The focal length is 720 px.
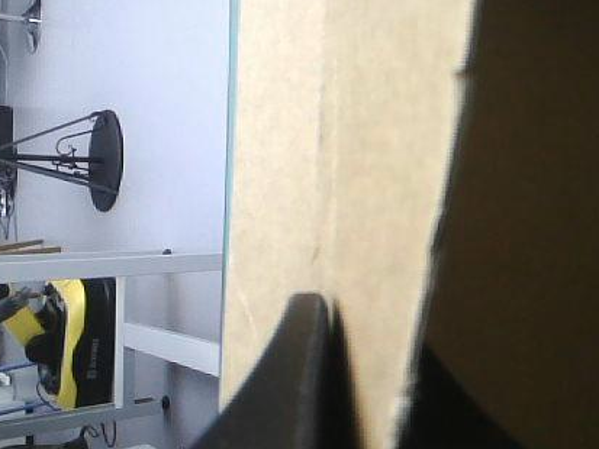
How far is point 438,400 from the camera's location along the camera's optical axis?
0.084 m

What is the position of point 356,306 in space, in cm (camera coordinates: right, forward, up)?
(0.7, 9.3, -1.0)

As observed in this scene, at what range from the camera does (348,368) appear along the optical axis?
94 mm

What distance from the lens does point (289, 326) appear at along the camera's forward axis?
4.10 inches

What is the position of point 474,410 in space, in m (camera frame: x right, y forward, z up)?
(0.020, 0.082, -0.021)

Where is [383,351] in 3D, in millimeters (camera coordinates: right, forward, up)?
(10, 84, -15)

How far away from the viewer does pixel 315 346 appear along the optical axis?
0.097 metres

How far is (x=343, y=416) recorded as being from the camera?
9.4 centimetres

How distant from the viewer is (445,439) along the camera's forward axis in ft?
0.251

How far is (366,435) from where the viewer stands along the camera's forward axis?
0.282 ft

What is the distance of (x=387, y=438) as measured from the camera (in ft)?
0.255

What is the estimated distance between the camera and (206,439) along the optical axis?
7.9 cm
